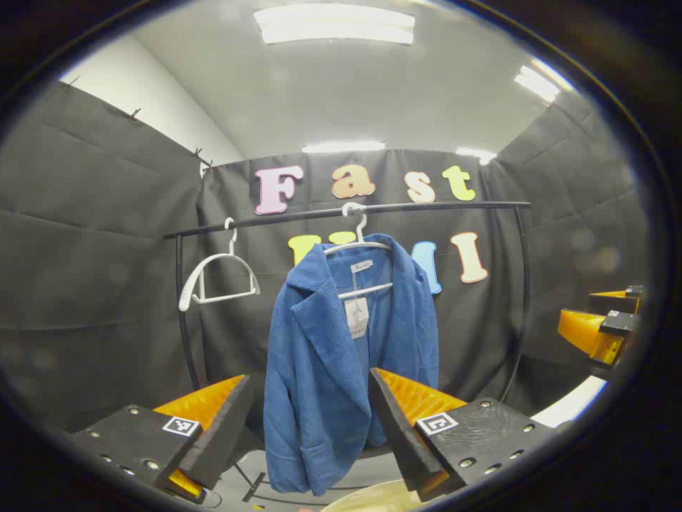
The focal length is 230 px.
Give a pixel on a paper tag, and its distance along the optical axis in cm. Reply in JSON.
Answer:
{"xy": [357, 316], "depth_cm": 44.6}

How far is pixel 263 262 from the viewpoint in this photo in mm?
1095

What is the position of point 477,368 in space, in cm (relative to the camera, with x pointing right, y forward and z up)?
(72.6, 86.6, -62.7)

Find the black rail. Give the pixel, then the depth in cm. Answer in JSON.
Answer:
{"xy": [423, 206], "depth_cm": 49.9}

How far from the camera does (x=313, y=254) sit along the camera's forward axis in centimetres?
37.9

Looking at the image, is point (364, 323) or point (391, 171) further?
point (391, 171)

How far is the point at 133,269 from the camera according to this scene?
649 mm

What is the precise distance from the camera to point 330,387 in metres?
0.333

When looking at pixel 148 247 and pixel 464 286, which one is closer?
pixel 148 247

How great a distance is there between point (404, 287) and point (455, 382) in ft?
2.932

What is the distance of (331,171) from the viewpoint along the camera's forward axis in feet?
4.160

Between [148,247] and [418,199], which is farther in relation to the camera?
[418,199]

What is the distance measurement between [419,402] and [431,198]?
1210 mm

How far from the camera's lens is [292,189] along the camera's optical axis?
1225 mm

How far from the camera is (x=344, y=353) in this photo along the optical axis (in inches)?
12.74

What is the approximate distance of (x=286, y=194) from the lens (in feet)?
3.992

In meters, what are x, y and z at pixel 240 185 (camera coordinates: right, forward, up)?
(-0.596, 1.218, 0.489)

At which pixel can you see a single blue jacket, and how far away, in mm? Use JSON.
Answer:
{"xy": [330, 370], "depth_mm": 321}

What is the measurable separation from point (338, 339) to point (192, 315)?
90.6cm

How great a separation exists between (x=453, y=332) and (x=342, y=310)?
36.55 inches
